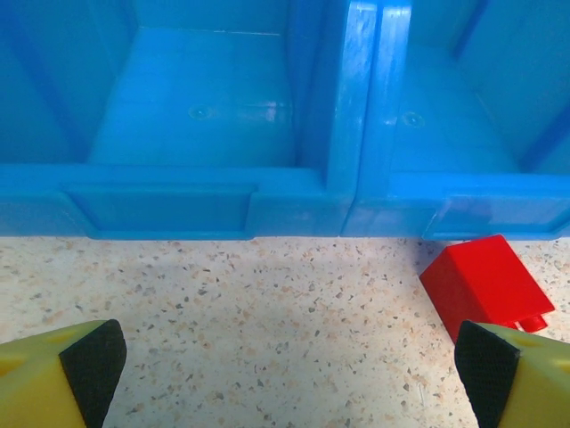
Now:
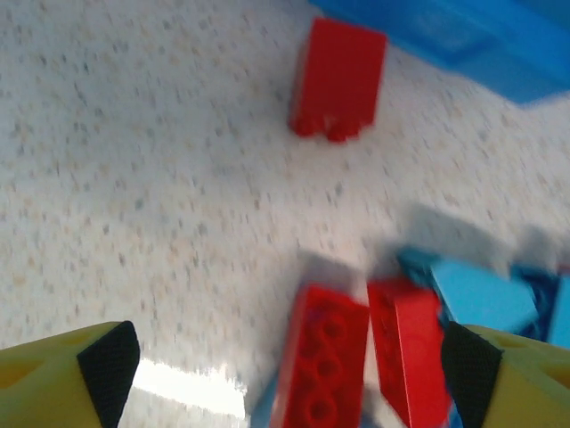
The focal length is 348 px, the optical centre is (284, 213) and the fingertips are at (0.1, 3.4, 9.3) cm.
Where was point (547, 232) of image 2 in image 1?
out of view
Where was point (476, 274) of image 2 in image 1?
out of view
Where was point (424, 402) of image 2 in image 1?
out of view
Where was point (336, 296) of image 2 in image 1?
out of view
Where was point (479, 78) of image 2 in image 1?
out of view
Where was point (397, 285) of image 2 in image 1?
out of view
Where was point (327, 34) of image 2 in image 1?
[464, 254]
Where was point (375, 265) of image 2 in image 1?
out of view
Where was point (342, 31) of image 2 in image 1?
[472, 247]
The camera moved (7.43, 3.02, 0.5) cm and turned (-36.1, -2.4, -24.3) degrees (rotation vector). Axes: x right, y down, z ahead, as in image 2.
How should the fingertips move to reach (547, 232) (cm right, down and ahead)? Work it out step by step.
In image 1: out of view, so can't triangulate
Depth by eye ≈ 19.4 cm
Right of the camera = (x - centre x) × depth / focal length = (547 - 284) × 19.4 / 348 = 14.7 cm
Down from the camera = (y - centre y) × depth / focal length = (232 - 213) × 19.4 / 348 = 1.1 cm
From the fingertips = (right, down, depth) - fingertips = (14.7, 1.1, 19.4) - (0.1, 3.4, 9.3) = (14.6, -2.3, 10.1) cm
Is that point where the fingertips would close? no
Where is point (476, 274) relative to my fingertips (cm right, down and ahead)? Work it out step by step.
In image 1: out of view, so can't triangulate
Depth by eye ≈ 15.3 cm
Right of the camera = (x - centre x) × depth / focal length = (476 - 284) × 15.3 / 348 = 8.4 cm
Down from the camera = (y - centre y) × depth / focal length = (274 - 213) × 15.3 / 348 = 2.7 cm
From the fingertips = (right, down, depth) - fingertips = (8.4, 2.7, 15.3) - (0.1, 3.4, 9.3) = (8.3, -0.7, 6.0) cm
Is that point where the fingertips would close? no
